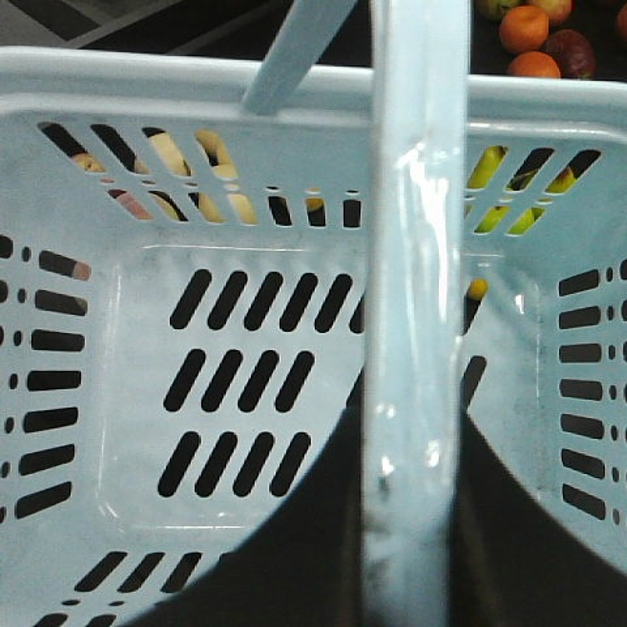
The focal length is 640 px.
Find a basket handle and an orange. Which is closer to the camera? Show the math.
Basket handle: pixel (422, 35), depth ~ 9.6 cm
Orange: pixel (524, 26), depth ~ 95.5 cm
Depths: 9.6 < 95.5
Closer to the camera: basket handle
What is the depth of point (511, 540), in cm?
7.3
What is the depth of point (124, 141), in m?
0.248
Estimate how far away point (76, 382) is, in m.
0.299
